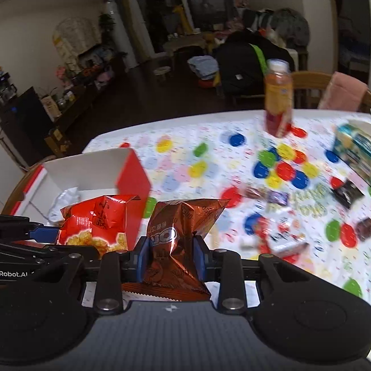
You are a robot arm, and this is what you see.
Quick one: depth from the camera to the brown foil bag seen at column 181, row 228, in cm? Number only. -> 13.8
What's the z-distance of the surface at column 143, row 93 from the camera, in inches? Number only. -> 111.9
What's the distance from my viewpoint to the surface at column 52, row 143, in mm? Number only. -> 2019
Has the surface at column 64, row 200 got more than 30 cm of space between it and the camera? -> yes
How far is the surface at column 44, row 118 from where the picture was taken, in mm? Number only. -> 1964
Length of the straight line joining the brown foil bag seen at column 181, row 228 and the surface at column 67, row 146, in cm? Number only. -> 253.6
